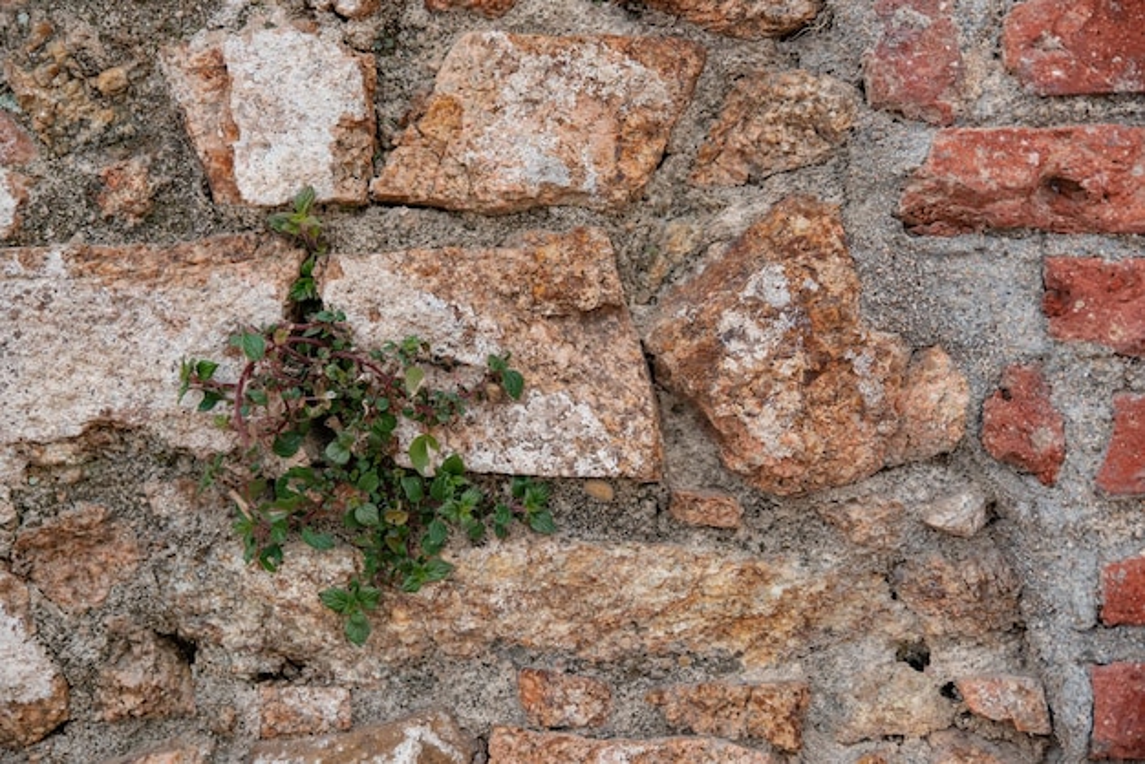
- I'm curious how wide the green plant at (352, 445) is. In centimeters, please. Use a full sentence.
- The width across the green plant at (352, 445) works out to 23.3 cm.
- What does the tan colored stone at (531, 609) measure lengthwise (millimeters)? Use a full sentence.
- The maximum extent of the tan colored stone at (531, 609) is roughly 439 mm.
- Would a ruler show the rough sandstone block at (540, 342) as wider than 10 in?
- No.
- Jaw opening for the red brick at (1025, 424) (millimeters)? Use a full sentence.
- The width across the red brick at (1025, 424) works out to 48 mm.
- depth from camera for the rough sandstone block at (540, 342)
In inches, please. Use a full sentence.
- Along the camera's viewing axis, the rough sandstone block at (540, 342) is 37.8 in out.
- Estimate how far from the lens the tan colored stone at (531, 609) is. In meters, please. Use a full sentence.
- Looking through the camera, the tan colored stone at (531, 609) is about 0.986 m away.
